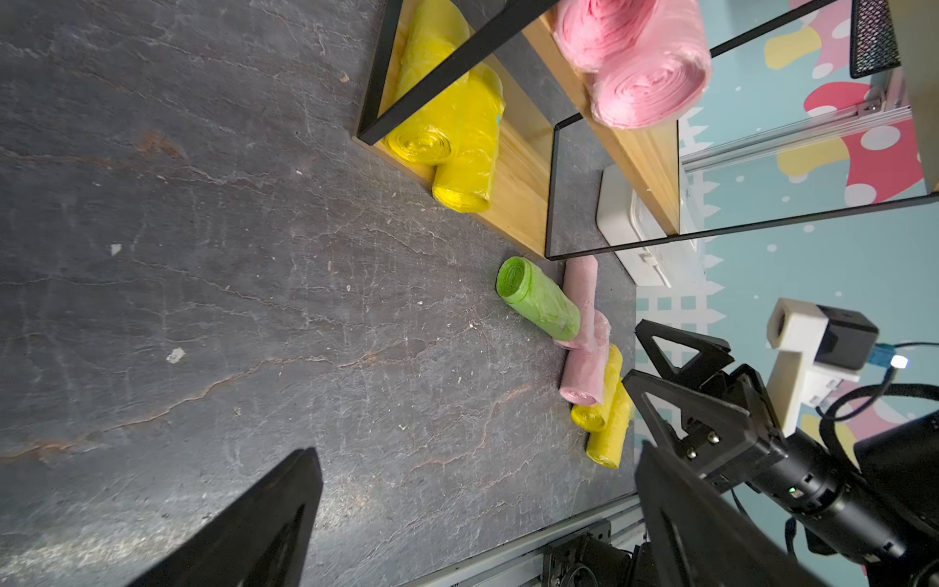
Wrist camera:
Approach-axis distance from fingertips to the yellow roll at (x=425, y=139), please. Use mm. 225 mm
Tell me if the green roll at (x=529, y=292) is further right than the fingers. Yes
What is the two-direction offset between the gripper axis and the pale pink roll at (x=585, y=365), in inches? Right by 6.2 in, down by 8.4 in
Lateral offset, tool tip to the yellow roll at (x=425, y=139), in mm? Left by 39 mm
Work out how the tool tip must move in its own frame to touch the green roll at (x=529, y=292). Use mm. Right by 64 mm, down by 87 mm, forward by 267 mm
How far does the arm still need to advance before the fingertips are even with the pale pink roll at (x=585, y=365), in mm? 299 mm
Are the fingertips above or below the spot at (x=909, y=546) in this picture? Above
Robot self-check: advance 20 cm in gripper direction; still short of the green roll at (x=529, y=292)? Yes
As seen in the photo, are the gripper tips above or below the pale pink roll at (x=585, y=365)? Below
